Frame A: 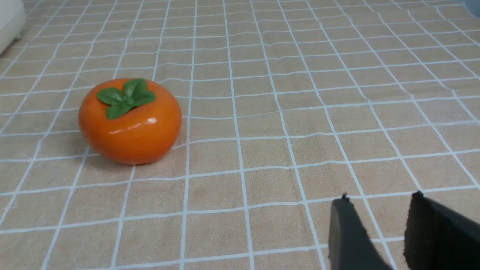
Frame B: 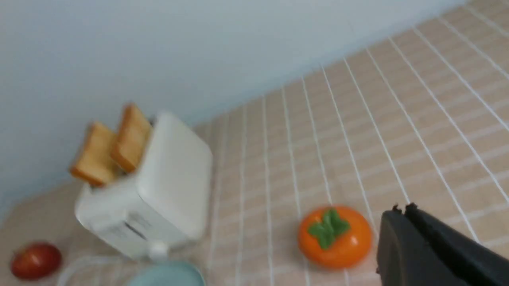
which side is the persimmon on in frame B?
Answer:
Right
